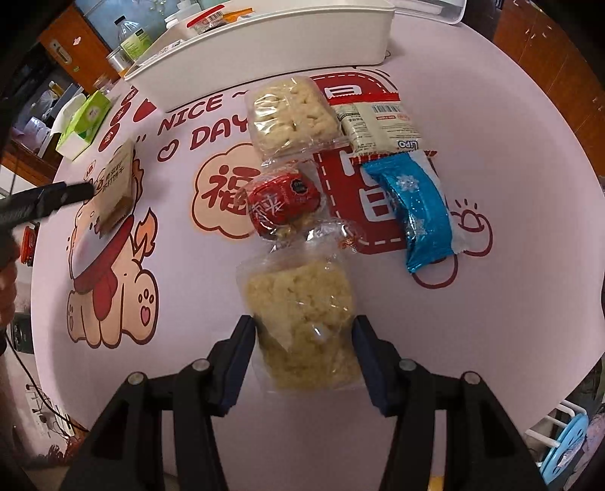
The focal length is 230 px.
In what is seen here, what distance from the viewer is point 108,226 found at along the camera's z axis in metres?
0.184

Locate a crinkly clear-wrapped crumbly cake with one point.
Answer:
(300, 321)

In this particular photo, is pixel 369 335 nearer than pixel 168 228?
Yes

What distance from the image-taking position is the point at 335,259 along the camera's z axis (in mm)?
123

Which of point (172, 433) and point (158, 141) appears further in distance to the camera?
point (158, 141)

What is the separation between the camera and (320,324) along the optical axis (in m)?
0.115

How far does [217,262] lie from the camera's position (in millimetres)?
161

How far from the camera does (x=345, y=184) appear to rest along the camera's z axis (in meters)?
0.161

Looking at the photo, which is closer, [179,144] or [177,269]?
[177,269]

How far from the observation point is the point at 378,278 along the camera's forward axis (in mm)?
143

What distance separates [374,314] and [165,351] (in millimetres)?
161

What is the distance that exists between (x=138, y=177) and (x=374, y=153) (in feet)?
0.800

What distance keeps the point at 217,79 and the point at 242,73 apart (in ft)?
0.100

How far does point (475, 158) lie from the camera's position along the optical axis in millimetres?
152

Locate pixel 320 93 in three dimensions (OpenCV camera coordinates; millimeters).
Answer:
(15, -139, 157)

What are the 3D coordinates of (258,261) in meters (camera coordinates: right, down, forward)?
(-0.026, 0.001, 0.132)

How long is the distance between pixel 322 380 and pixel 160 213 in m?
0.191

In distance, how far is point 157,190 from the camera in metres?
0.190
